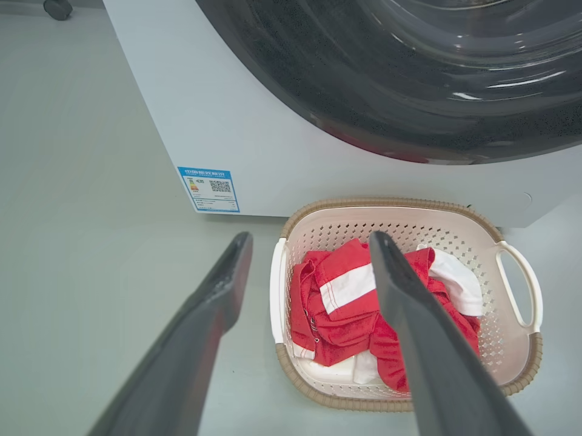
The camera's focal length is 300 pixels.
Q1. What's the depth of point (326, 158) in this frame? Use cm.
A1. About 38.8 cm from the camera.

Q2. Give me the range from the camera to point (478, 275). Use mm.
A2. Close to 391 mm.

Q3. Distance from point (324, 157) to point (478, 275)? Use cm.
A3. Best guess: 27.2 cm.

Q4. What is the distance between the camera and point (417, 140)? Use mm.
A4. 297 mm or so.

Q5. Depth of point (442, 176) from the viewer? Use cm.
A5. Somewhere near 40.0 cm.

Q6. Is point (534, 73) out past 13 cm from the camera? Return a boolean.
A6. true

